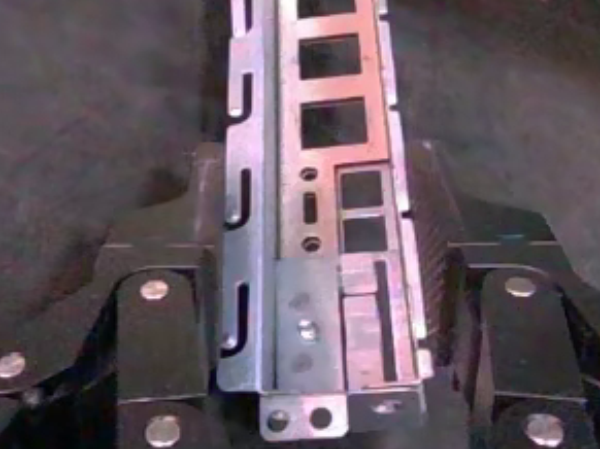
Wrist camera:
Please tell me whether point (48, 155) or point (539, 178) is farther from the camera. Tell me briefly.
Point (539, 178) is further.
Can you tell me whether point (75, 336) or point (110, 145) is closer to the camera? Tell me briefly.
Point (75, 336), I think.
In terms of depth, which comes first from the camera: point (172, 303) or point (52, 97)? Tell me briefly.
It looks like point (172, 303) is nearer.
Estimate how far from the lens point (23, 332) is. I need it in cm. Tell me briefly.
I'd say 11.3 centimeters.
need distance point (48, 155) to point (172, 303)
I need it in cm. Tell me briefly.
~5.9 centimeters
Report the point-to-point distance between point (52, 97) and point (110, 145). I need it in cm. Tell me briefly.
It comes to 1.4 centimeters.
